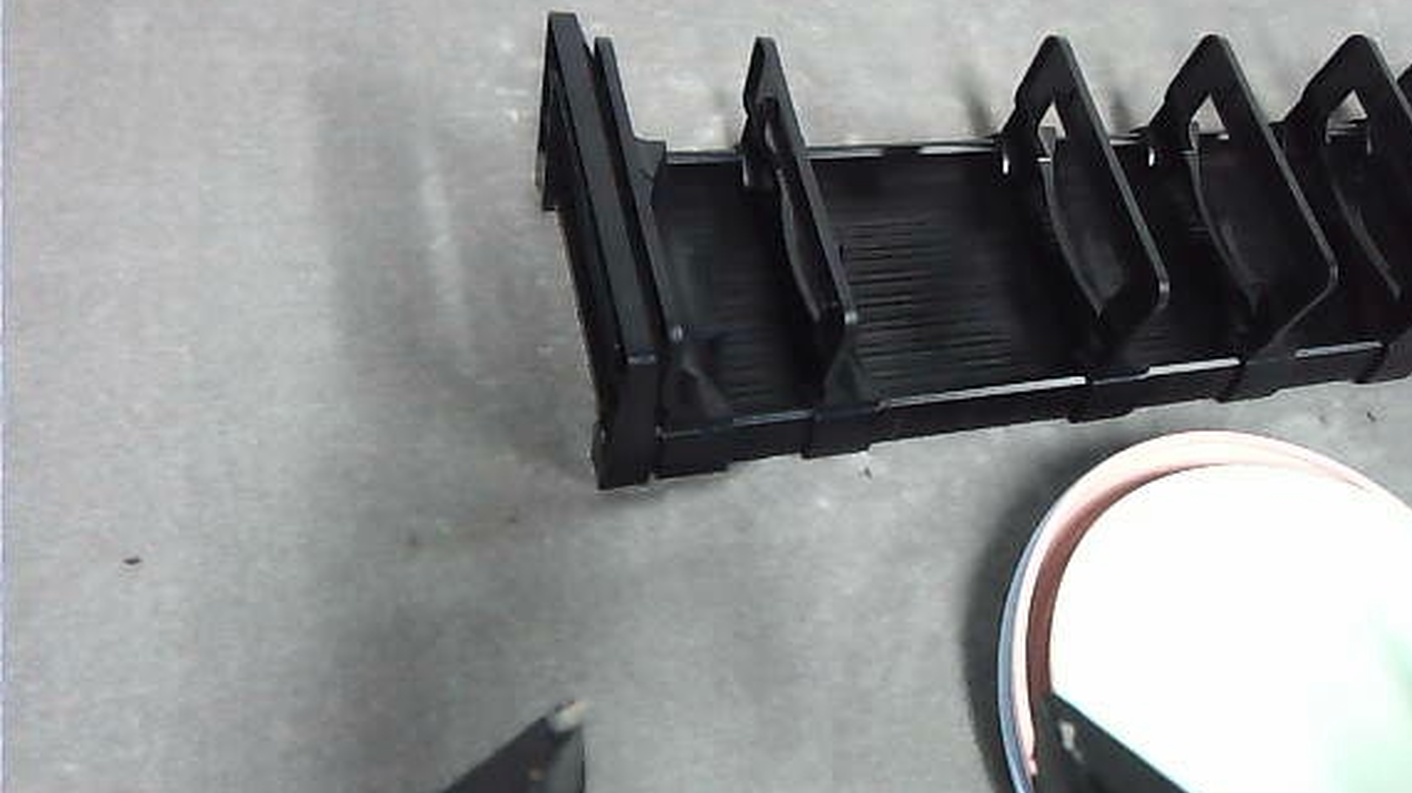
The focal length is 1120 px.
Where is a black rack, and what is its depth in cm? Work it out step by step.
Location: (784, 296)
Edges: (1062, 40), (1062, 417)
Size in pixels = 417 − 40 = 377 px
Real size ≈ 13.1 cm
Distance = focal length × real size / size in pixels = 1120 × 13.1 / 377 = 38.9 cm
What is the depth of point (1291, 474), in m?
0.395
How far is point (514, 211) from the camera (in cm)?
38.9
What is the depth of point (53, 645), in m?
0.297
